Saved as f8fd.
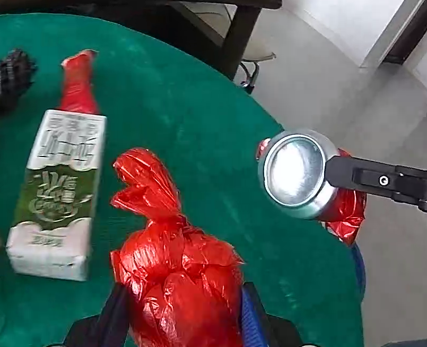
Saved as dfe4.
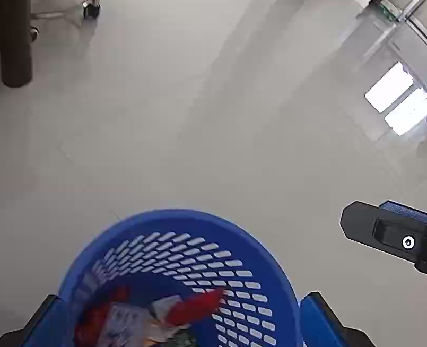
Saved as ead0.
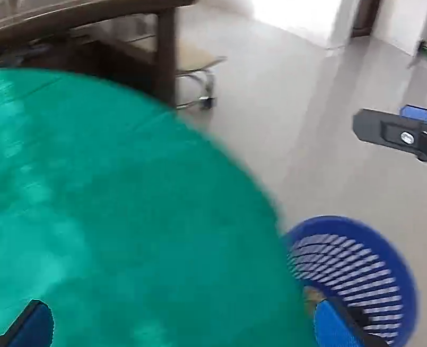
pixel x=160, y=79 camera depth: 76 centimetres
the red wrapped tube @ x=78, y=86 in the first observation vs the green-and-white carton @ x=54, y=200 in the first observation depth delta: 9 centimetres
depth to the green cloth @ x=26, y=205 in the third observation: 18 centimetres
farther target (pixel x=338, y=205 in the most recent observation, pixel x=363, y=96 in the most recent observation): pixel x=363, y=96 in the most recent observation
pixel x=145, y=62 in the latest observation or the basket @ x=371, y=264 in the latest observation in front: the basket @ x=371, y=264 in the latest observation
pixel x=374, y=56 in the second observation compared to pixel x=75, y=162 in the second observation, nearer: pixel x=75, y=162 in the second observation
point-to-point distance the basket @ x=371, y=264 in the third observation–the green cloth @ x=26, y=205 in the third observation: 53 centimetres
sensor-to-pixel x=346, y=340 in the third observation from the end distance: 23 centimetres
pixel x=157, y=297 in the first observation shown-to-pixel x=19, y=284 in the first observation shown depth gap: 7 centimetres
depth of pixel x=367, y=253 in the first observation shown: 99 centimetres
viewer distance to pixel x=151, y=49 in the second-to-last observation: 84 centimetres
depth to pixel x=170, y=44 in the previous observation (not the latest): 89 centimetres
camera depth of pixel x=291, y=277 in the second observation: 65 centimetres
